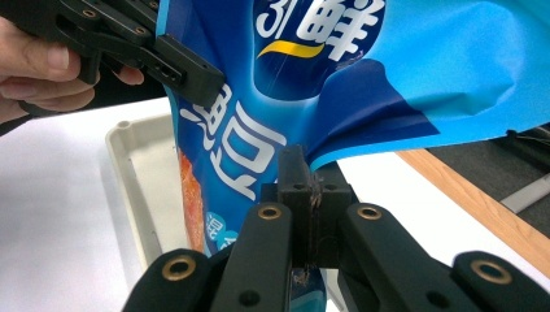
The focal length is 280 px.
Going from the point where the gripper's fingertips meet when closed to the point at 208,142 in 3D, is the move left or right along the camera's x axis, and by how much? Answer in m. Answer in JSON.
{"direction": "left", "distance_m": 0.047}

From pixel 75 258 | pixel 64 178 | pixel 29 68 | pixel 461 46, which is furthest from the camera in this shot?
pixel 64 178

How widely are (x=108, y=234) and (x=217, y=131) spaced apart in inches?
7.90

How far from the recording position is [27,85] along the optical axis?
0.162 m

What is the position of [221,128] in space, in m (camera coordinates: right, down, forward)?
(-0.029, -0.015, 0.152)

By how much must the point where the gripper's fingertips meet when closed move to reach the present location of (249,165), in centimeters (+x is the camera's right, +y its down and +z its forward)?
(-2.2, -0.1, 3.3)

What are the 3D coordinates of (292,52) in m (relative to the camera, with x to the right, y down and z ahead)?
(0.008, -0.046, 0.126)

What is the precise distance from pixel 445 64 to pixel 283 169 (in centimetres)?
5.5

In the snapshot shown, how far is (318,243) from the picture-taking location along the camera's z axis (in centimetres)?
8.3

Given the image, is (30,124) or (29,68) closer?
(29,68)

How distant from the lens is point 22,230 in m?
0.272

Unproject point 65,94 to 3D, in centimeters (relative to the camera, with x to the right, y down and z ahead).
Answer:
(-13.2, -3.9, 17.7)

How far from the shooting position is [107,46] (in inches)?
5.28

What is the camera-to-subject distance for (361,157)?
39.6cm

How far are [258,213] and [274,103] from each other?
0.206 ft

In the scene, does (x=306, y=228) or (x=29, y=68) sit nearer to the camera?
(x=306, y=228)

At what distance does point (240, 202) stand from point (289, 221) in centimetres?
9.3

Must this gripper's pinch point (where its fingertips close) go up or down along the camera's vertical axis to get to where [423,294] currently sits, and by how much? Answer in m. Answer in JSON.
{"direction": "down", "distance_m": 0.017}

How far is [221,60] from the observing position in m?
0.142

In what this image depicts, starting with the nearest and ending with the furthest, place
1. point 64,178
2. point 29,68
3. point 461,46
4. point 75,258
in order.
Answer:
point 461,46, point 29,68, point 75,258, point 64,178

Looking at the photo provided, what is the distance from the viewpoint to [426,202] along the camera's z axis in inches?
13.53

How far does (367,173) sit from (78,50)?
331 millimetres

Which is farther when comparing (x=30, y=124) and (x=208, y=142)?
(x=30, y=124)

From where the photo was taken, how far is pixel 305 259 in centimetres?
8.3

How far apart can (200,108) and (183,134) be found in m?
0.024

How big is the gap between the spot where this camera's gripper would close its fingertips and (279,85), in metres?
0.037

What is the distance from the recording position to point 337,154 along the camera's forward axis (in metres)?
0.094
